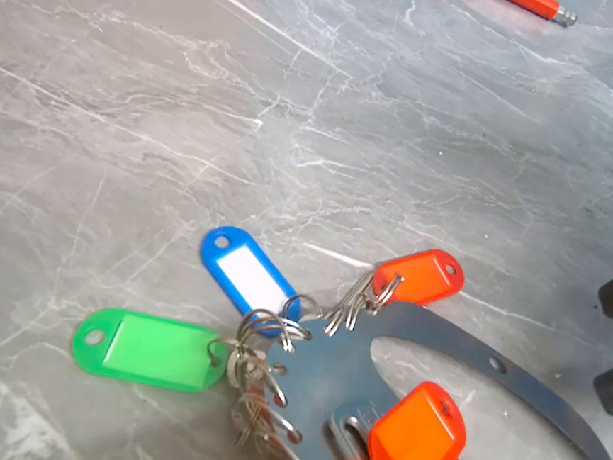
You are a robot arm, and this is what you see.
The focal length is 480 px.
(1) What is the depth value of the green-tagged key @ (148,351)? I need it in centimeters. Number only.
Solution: 16.2
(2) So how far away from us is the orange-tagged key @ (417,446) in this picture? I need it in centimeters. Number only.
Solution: 14.2
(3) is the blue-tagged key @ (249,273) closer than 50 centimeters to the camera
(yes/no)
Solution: yes
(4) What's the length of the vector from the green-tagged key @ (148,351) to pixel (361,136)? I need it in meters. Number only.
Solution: 0.145
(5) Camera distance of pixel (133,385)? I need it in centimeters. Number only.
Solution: 15.8
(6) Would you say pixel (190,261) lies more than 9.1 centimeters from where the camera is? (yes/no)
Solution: yes
